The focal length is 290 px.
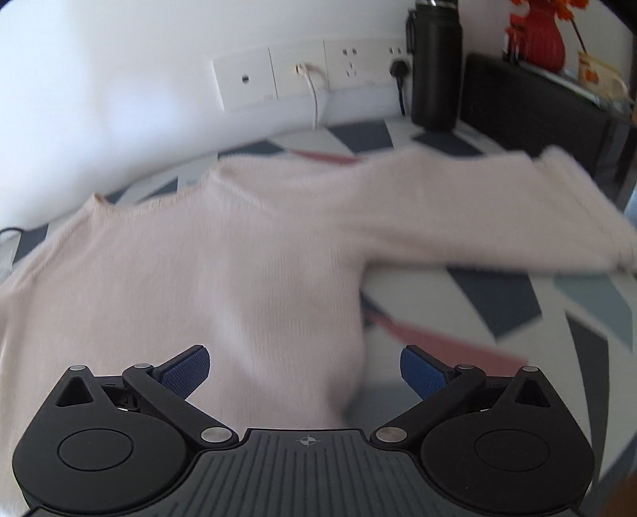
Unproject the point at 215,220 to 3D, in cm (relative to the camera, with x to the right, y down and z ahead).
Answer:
(-9.7, -6.0, 30.7)

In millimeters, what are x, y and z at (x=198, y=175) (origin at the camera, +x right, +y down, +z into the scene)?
(-154, -143, 388)

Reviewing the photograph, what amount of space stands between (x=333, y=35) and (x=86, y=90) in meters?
0.385

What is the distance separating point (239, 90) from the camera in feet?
1.220

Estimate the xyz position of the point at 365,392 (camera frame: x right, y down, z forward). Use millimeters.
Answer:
(38, 73, 173)

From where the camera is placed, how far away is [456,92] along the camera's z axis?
1.177 feet

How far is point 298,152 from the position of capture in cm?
39.0

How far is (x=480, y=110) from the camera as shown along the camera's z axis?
0.393 meters

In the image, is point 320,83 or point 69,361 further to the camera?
point 320,83

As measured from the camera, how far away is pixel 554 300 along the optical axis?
19.3cm

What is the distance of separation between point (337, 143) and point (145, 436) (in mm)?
424

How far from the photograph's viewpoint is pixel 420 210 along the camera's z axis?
27.6 centimetres

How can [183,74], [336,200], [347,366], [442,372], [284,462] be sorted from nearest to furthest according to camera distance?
[284,462], [442,372], [347,366], [336,200], [183,74]

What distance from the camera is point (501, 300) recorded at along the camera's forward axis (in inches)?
8.03

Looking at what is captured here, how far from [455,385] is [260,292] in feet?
0.565

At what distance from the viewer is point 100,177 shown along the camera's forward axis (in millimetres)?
392

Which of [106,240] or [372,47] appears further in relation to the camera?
[372,47]

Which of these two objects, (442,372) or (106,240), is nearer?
(442,372)

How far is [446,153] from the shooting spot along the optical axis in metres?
0.358

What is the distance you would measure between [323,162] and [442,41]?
0.890 feet

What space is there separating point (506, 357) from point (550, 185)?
265mm

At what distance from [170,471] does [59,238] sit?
16.86 inches

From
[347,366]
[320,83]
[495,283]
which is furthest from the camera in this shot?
[320,83]
